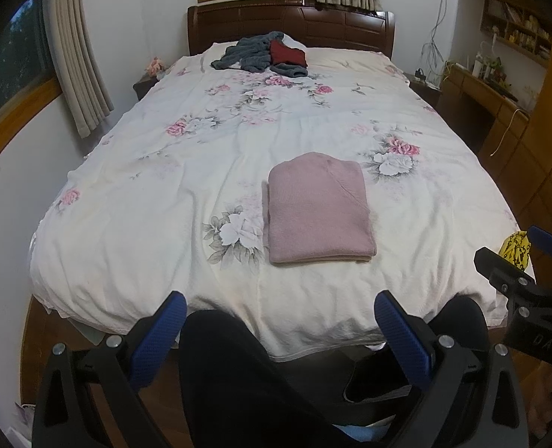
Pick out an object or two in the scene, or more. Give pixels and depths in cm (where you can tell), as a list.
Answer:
- bed (137, 195): 54.5 cm
- yellow patterned cloth (516, 247)
- grey garment (249, 55): 117.9 cm
- pink knit garment (317, 210): 47.5 cm

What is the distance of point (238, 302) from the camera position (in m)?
0.41

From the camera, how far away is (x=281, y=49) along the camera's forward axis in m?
1.23

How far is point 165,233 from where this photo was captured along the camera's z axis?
0.47m

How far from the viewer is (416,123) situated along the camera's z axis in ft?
2.75

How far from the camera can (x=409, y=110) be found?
3.046ft

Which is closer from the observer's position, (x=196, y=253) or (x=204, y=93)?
(x=196, y=253)

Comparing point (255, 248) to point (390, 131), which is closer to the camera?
point (255, 248)

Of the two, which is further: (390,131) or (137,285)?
(390,131)

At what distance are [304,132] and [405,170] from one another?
0.37m

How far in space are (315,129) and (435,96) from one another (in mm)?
1857

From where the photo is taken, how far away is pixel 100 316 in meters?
0.40

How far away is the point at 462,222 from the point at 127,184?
969 millimetres

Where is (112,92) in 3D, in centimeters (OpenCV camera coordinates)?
(-119.2, -96.8, 115.3)

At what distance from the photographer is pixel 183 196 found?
0.54m

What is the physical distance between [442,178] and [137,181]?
943mm

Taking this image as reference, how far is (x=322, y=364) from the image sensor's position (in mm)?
727

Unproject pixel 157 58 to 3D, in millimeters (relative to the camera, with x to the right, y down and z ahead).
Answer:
(-1039, -1450, 1417)
